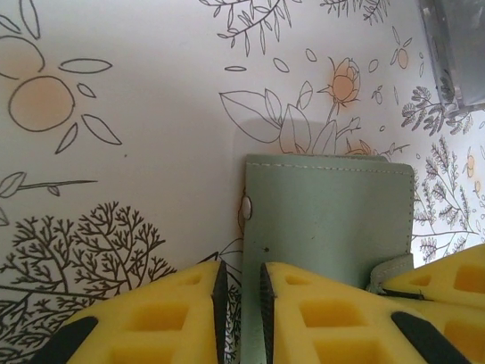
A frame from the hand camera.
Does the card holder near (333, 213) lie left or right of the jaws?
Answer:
Right.
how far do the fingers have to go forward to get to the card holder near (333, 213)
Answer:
2 centimetres.
